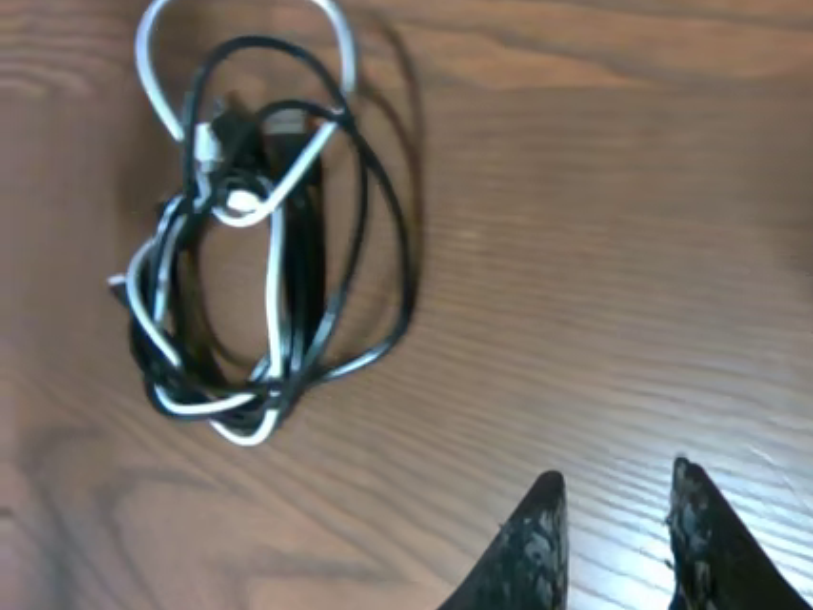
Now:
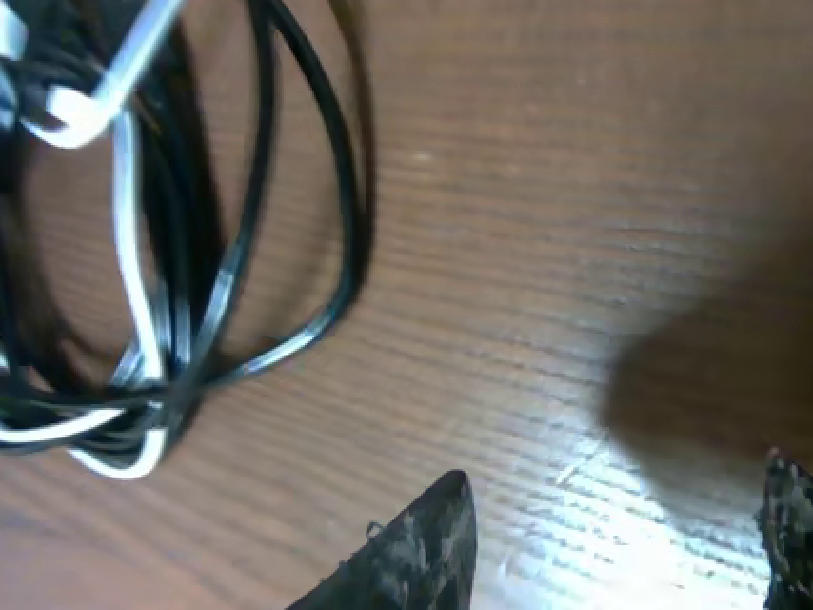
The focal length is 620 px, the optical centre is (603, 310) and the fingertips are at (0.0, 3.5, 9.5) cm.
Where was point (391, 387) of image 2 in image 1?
[442, 380]
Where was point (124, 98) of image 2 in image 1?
[281, 199]
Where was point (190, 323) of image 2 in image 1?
[302, 344]
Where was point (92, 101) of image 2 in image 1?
[261, 200]
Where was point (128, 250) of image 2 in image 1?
[271, 294]
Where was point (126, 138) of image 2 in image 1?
[278, 224]
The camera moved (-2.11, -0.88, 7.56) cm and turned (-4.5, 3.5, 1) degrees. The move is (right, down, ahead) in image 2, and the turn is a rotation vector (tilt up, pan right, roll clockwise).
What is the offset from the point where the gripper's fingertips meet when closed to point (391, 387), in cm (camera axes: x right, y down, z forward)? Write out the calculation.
Match in image 1: (442, 380)
Lens distortion: small
Without the rotation = (442, 380) rotated by (4.5, -3.5, -1) degrees = (403, 335)
Disparity in y = 335 − 387 = -52 px
Pixels from centre = 335 − 310 = 25 px
Depth = (focal length × move down − pixels from centre × move ahead) ÷ disparity = (620 × (-0.88) − 25 × 7.56) ÷ (-52) = (-545.6 − 189) ÷ (-52) = -734.6 ÷ (-52) = 14.1 cm
Right of the camera = (x − centre x) × depth ÷ focal length = (391 − 603) × 14.1 ÷ 620 = -4.8 cm
Down from the camera = (y − centre y) × depth ÷ focal length = (387 − 310) × 14.1 ÷ 620 = 1.8 cm
Offset = (right, down, depth) − fingertips = (-4.8, 1.8, 14.1) − (0.0, 3.5, 9.5) = (-4.8, -1.7, 4.6) cm
If I closed now, would that point be between the fingertips? no
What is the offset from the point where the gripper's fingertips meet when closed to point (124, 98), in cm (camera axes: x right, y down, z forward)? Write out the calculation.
Match in image 1: (281, 199)
Lens distortion: small
Without the rotation = (281, 199) rotated by (4.5, -3.5, -1) degrees = (223, 149)
Disparity in x = 223 − 124 = 99 px
Pixels from centre = 223 − 603 = -380 px
Depth = (focal length × move right − pixels from centre × move ahead) ÷ disparity = (620 × (-2.11) − (-380) × 7.56) ÷ 99 = (-1308.2 − (-2872.8)) ÷ 99 = 1564.6 ÷ 99 = 15.8 cm
Right of the camera ≈ -12.4 cm
Down from the camera ≈ -5.5 cm
Offset = (right, down, depth) − fingertips = (-12.4, -5.5, 15.8) − (0.0, 3.5, 9.5) = (-12.4, -9.0, 6.3) cm
If I closed now, would that point be between the fingertips? no
